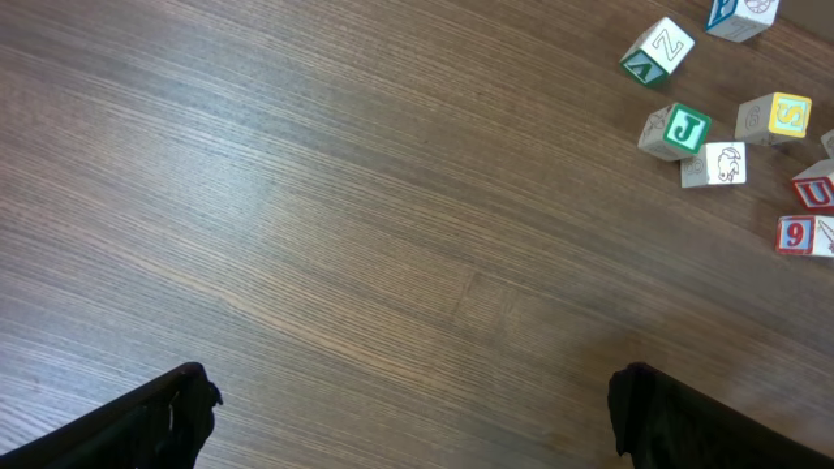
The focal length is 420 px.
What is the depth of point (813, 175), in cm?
32.9
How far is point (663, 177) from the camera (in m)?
0.34
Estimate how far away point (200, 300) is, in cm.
30.9
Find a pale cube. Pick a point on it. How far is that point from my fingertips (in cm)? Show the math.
Where the fingertips would meet: pixel (413, 385), depth ≈ 9.5 cm
Pale cube: pixel (665, 44), depth ≈ 30.5 cm
Forward = object depth − fingertip depth = 30.5 − 9.5 = 21.0 cm
Right of the fingertips ≈ 18.1 cm
Down from the fingertips ≈ -17.2 cm
Straight-line distance = √(forward² + right² + down²) = √(21.0² + 18.1² + (-17.2)²) = 32.6 cm
